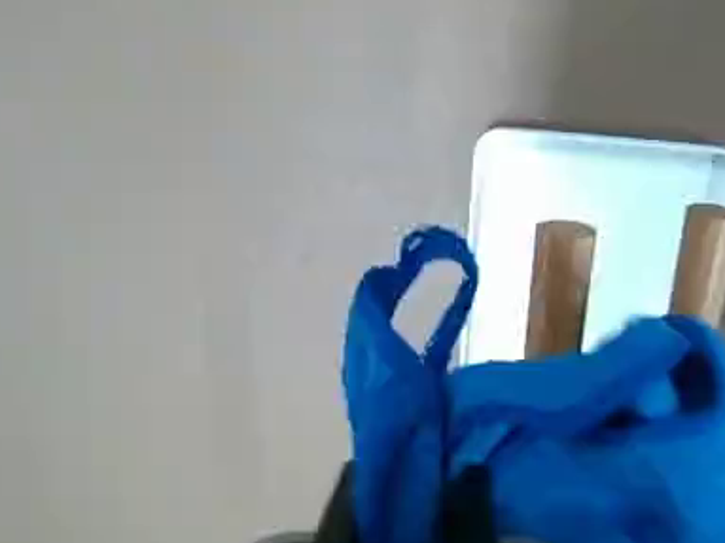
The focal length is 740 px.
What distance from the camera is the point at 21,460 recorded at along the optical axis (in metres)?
0.42

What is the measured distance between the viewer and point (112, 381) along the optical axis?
1.280 feet

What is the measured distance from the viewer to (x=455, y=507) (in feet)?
0.43

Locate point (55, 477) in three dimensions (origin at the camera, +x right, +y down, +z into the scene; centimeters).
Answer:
(-16.5, 11.2, 42.4)

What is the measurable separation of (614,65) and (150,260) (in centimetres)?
22.6

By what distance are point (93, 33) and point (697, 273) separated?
266 millimetres

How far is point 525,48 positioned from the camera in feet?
0.92

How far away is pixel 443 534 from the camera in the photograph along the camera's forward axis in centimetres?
12.3

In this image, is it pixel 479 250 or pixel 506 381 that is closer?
pixel 506 381

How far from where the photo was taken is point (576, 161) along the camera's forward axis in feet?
0.94

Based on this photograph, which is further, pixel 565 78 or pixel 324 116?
pixel 324 116

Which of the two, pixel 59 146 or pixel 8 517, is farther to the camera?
pixel 8 517

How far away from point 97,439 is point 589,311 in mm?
265

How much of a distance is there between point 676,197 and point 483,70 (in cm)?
9.3

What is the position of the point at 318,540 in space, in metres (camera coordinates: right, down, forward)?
(-0.007, 0.043, 0.120)

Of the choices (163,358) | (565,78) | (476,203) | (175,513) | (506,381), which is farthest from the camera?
(175,513)

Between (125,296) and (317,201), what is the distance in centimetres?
11.1

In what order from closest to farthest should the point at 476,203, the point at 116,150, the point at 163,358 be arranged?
the point at 476,203 → the point at 116,150 → the point at 163,358

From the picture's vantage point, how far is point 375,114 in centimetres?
30.5

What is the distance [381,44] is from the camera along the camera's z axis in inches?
11.59

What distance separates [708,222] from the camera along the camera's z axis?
18.6cm

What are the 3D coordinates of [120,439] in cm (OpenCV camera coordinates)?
(-12.5, 8.8, 40.3)

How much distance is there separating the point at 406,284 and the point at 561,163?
0.15 meters
